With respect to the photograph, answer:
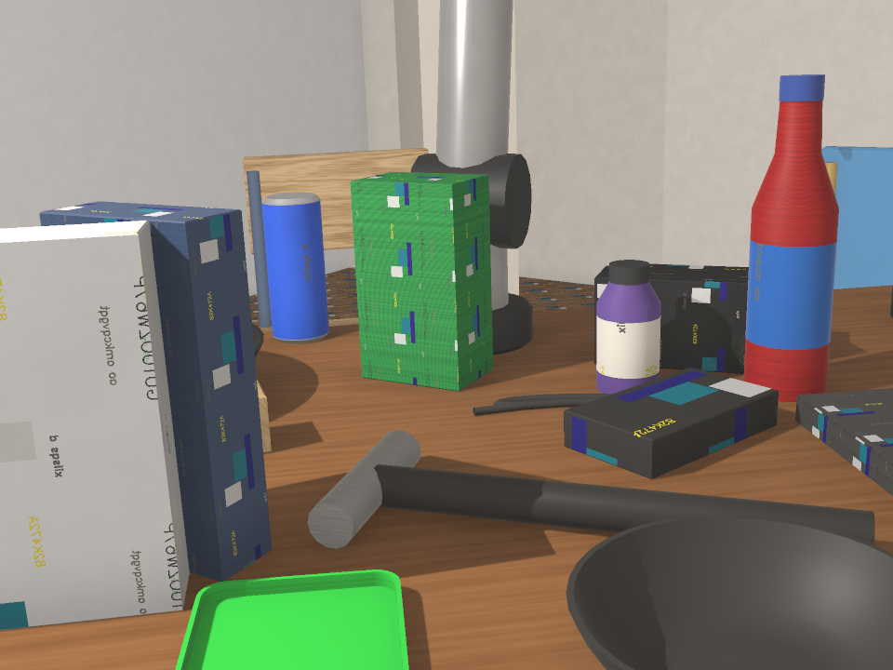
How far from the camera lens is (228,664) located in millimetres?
441

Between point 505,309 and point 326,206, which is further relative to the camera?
point 326,206

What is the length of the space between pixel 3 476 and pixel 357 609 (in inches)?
6.82

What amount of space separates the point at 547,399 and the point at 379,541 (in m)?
0.24

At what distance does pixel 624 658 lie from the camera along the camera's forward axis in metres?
0.42

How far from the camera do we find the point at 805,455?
0.65m

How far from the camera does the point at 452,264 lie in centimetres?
76.4

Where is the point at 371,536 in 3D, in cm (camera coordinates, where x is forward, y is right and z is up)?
(56.0, -4.1, -11.1)

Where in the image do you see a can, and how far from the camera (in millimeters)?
[296,267], 916 millimeters

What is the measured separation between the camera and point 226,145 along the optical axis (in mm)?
4472

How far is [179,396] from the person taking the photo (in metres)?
0.50

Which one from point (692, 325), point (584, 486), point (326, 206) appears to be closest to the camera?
point (584, 486)

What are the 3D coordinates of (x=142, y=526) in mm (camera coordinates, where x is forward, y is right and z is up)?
(476, -142, -90)

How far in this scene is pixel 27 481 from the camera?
46.2cm

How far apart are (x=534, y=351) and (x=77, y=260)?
0.51m

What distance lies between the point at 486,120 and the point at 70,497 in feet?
1.68

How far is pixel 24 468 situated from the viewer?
1.510 feet

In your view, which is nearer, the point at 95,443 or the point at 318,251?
the point at 95,443
